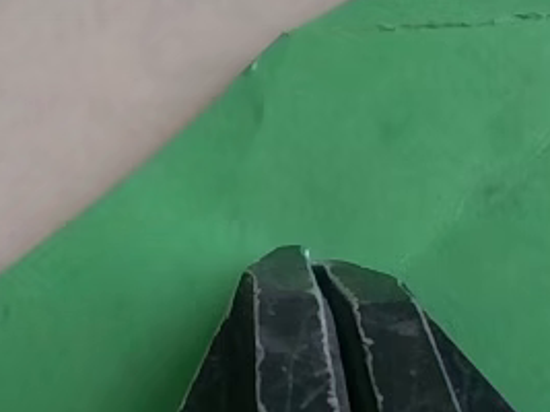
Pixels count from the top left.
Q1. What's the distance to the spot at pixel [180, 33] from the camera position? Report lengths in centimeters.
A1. Looks like 13.9 cm.

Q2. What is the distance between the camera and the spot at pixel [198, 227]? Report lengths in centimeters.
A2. Maybe 11.4 cm.

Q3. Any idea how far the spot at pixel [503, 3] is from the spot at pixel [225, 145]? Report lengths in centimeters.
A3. Close to 4.8 cm.

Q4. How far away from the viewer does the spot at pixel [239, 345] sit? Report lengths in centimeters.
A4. It's 7.4 cm away.

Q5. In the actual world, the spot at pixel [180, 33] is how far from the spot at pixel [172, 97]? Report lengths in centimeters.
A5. That's roughly 1.4 cm.

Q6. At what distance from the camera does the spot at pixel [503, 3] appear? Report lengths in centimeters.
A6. Maybe 12.5 cm.

